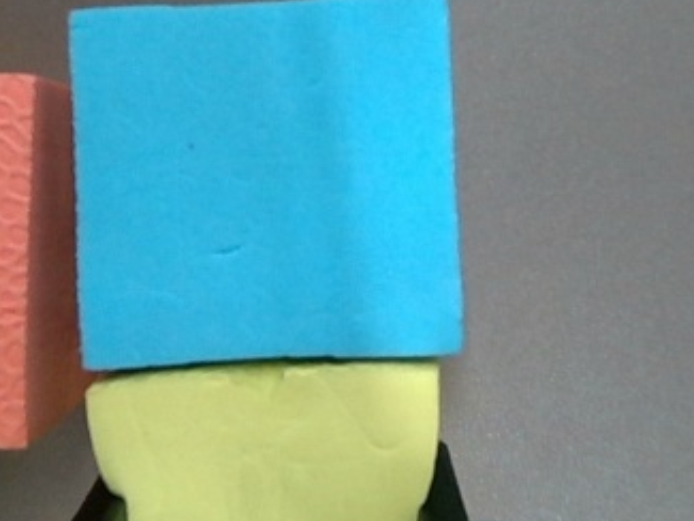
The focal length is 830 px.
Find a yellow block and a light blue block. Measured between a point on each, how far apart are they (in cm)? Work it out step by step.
Yellow block: pixel (272, 481), depth ≈ 13.0 cm
Light blue block: pixel (267, 144), depth ≈ 13.2 cm
Gap in the image plane ≈ 5.3 cm
Depth gap = 13.2 - 13.0 = 0.2 cm
Straight-line distance = √(gap in the image plane² + depth gap²) = √(5.3² + 0.2²) = 5.3 cm
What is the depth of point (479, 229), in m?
0.191
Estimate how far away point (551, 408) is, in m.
0.190
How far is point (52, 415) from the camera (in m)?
0.140
